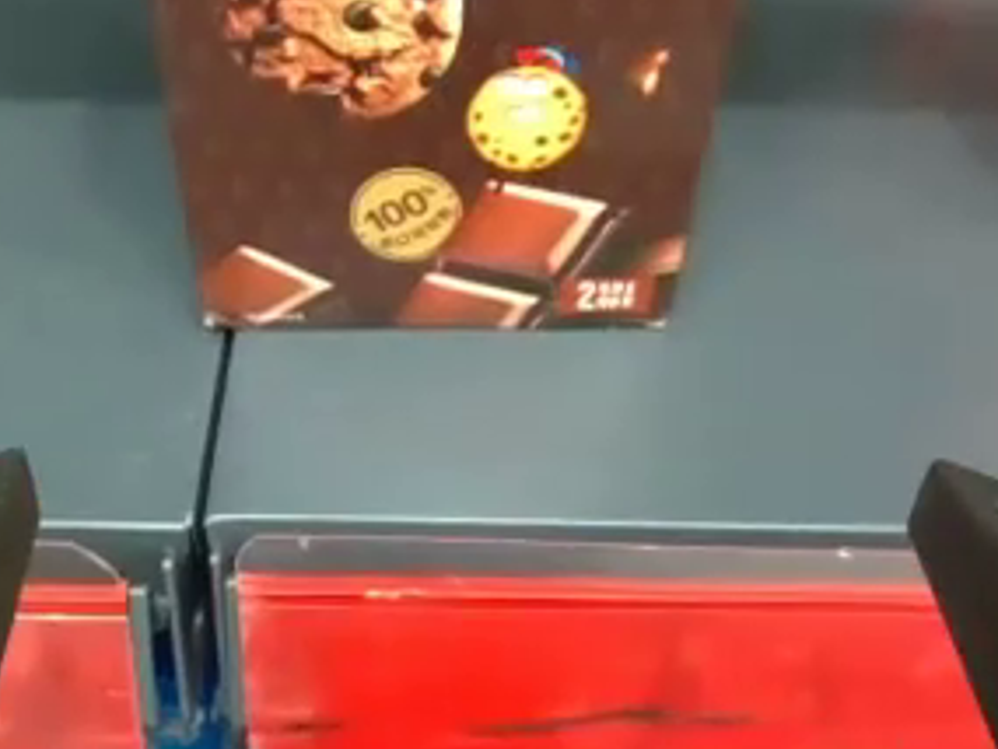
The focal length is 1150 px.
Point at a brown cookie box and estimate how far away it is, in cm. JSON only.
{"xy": [425, 110], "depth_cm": 18.6}
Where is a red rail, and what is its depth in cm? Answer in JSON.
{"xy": [688, 677], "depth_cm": 19.4}
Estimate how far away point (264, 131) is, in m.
0.189
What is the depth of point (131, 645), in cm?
19.5
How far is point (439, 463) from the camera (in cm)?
20.1
